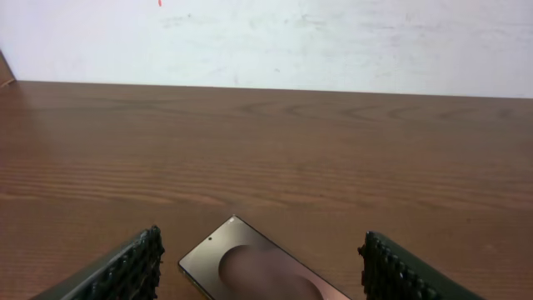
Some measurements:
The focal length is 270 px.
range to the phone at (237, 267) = 248 millimeters
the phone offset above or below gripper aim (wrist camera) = Down: 133 millimeters
